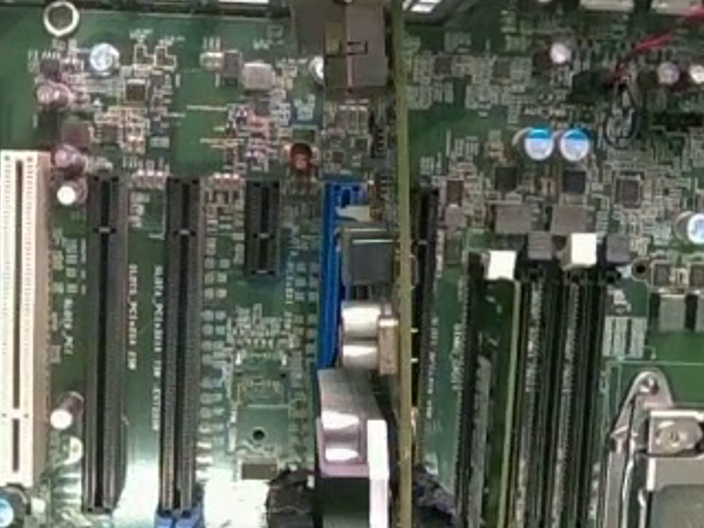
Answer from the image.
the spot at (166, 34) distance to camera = 22.6cm
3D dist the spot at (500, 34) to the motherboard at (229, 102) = 7.5cm
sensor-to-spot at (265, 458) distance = 24.0cm
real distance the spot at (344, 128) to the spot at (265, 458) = 9.3cm
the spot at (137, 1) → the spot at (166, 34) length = 1.1cm
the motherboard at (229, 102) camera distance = 22.9cm
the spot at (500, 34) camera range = 23.2cm
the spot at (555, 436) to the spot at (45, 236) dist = 14.9cm
